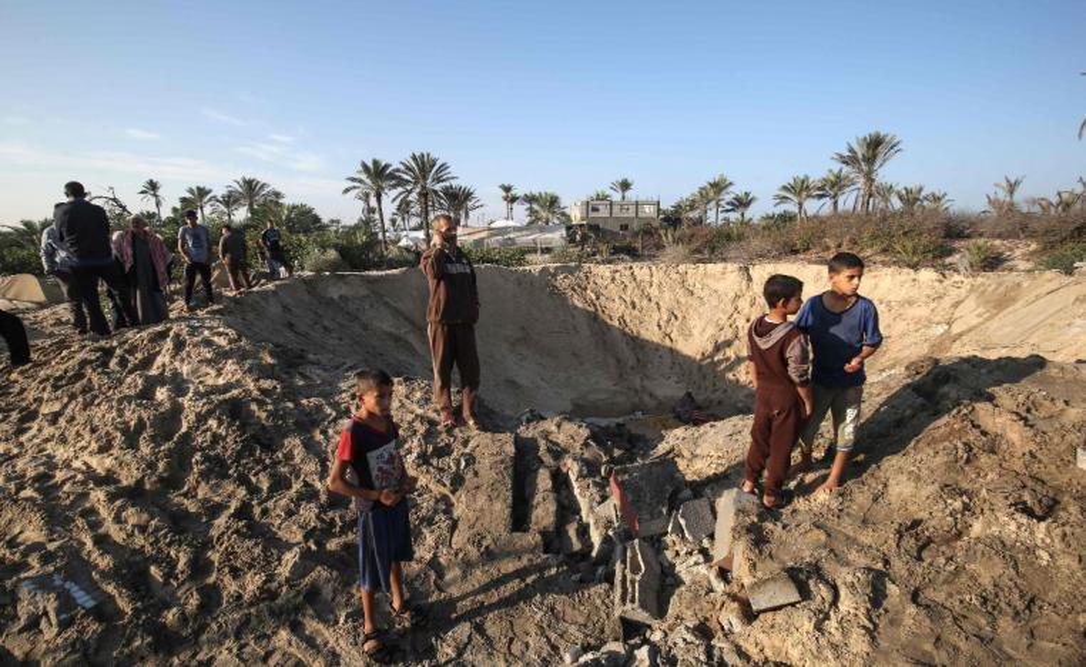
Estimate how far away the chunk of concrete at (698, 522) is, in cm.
371.3
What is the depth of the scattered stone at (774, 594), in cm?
287.5
